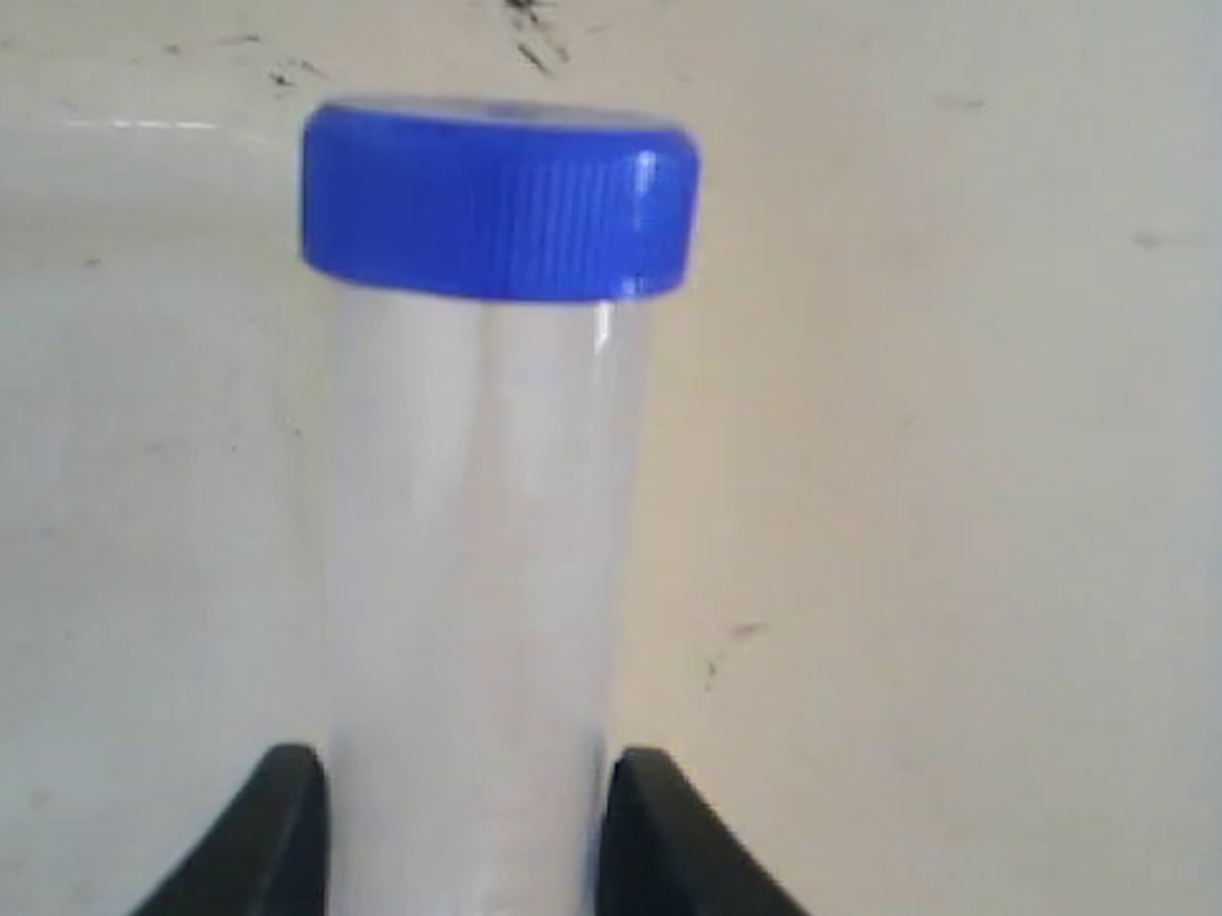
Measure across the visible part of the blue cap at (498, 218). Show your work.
Physical size ≈ 1.4 cm
Endpoints: (496, 300), (502, 106)
Size in pixels = sqrt((502 - 496)^2 + (300 - 106)^2) = 194 px
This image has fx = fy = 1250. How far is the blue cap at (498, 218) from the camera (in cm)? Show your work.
Distance from the camera = focal length * physical size / size in pixels = 1250 * 1.4 / 194 = 9.0 cm
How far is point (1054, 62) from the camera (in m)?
0.27
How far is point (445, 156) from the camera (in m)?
0.09
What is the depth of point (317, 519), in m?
0.21
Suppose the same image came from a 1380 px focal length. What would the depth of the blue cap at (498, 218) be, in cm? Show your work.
Distance from the camera = focal length * physical size / size in pixels = 1380 * 1.4 / 194 = 10.0 cm
